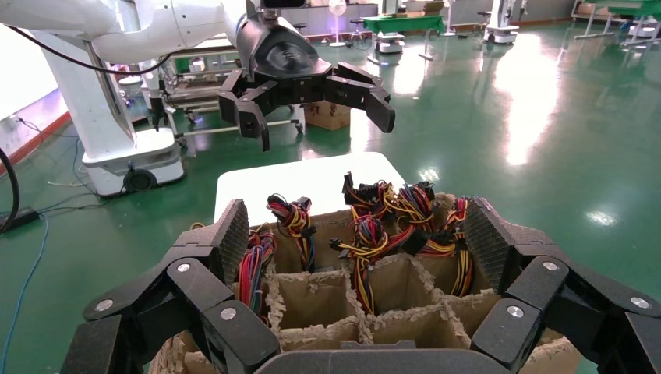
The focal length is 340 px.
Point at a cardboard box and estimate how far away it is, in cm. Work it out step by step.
Location: (329, 116)
Edges: (305, 109), (350, 121)
Apparent span = sqrt((350 - 305)^2 + (121 - 109)^2) = 47 px
Actual span: about 46.2 cm
Depth = focal length * actual span / apparent span = 340 * 46.2 / 47 = 334.2 cm
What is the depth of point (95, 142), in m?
2.21
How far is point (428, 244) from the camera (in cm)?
41.8
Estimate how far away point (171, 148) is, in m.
2.42
